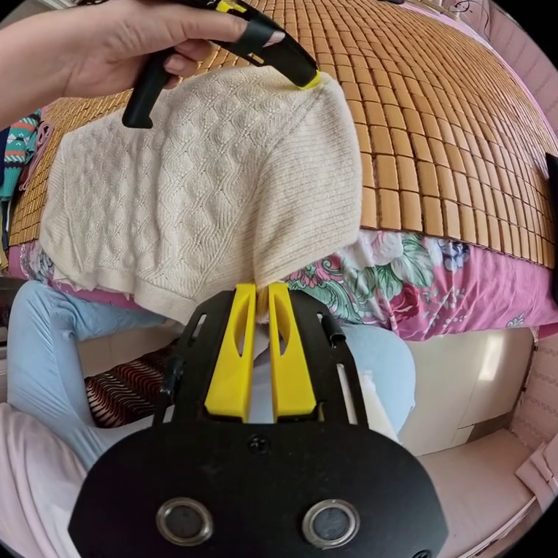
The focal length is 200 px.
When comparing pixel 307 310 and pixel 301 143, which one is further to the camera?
pixel 301 143

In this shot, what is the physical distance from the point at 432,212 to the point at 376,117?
111 millimetres

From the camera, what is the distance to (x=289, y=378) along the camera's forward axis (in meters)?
0.067

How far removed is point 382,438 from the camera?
0.044 m

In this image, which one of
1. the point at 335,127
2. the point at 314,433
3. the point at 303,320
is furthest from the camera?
the point at 335,127

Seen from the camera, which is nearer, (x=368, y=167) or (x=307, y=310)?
(x=307, y=310)

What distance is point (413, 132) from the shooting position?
15.5 cm

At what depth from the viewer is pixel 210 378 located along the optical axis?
0.208 ft

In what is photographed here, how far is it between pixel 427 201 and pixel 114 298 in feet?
1.237

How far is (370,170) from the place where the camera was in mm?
160

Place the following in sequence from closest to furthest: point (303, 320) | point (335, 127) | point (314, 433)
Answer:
point (314, 433) < point (303, 320) < point (335, 127)

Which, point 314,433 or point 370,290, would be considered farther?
point 370,290

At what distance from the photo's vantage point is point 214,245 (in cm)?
15.9

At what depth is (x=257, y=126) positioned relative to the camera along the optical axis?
0.131 meters

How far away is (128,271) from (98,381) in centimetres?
28.9

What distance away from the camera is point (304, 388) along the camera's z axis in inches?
2.49

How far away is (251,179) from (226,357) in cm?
12.7

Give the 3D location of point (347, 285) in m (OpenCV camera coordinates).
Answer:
(0.057, 0.005, 0.164)

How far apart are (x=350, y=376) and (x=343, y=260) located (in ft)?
0.364

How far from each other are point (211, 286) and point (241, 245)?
44 millimetres

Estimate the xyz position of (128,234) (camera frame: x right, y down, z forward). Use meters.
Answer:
(-0.159, -0.049, 0.177)

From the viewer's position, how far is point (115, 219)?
0.588 feet

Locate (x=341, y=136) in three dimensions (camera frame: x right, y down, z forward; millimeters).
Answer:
(48, -106, 129)
